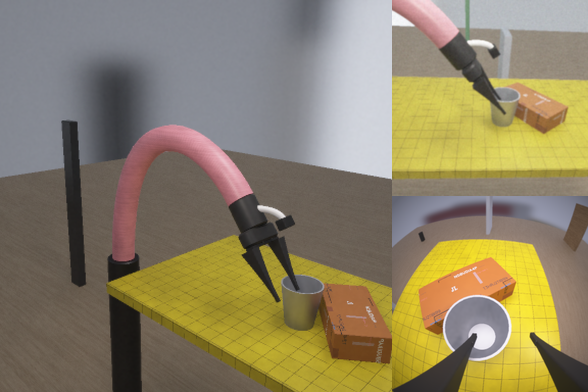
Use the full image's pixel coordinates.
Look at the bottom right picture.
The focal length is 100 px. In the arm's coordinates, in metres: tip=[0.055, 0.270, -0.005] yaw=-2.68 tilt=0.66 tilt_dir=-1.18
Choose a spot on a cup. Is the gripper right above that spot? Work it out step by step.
Cup: at (479, 322)
Where the gripper would land if it went straight down: (503, 336)
Gap right in the picture ≈ -0.043 m
Gap up in the picture ≈ 0.040 m
Picture right, in the arm's axes = (cos(yaw), sin(yaw)) = (cos(-2.68), sin(-2.68)) = (-0.895, -0.445)
Picture up, in the arm's axes = (-sin(yaw), cos(yaw)) = (0.445, -0.895)
Move = gap right × picture right + gap up × picture up = -0.043 × (-0.895, -0.445) + 0.040 × (0.445, -0.895) = (0.056, -0.017) m
New position = tip + move = (0.055, 0.270) + (0.056, -0.017) = (0.111, 0.253) m
Length of the move = √(0.056² + (-0.017)²) = 0.059 m
Lined up (within 0.02 m)? 0.059 ≥ 0.02, so no
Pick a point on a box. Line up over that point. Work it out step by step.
Box: at (461, 287)
Where the gripper would land if it went straight down: (503, 336)
Gap right in the picture ≈ -0.083 m
Gap up in the picture ≈ 0.100 m
Picture right, in the arm's axes = (cos(yaw), sin(yaw)) = (cos(-2.68), sin(-2.68)) = (-0.895, -0.445)
Picture up, in the arm's axes = (-sin(yaw), cos(yaw)) = (0.445, -0.895)
Move = gap right × picture right + gap up × picture up = -0.083 × (-0.895, -0.445) + 0.100 × (0.445, -0.895) = (0.119, -0.053) m
New position = tip + move = (0.055, 0.270) + (0.119, -0.053) = (0.174, 0.217) m
Length of the move = √(0.119² + (-0.053)²) = 0.130 m
Lined up already (within 0.02 m)? 0.130 ≥ 0.02, so no
